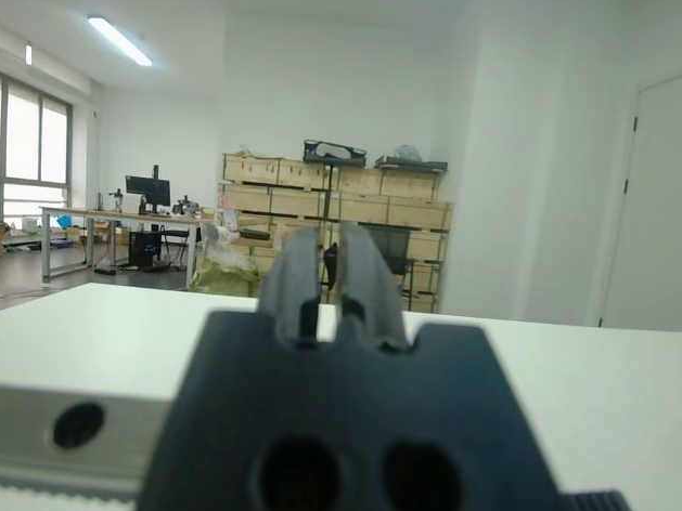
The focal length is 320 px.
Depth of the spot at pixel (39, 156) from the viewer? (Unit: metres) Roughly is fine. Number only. 4.2
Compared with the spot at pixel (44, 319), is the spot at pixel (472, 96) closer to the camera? No.
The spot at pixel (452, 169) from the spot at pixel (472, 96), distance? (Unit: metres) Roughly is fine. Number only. 0.5
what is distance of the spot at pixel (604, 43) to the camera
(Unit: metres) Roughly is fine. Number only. 2.1
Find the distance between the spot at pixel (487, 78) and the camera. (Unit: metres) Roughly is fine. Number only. 2.2
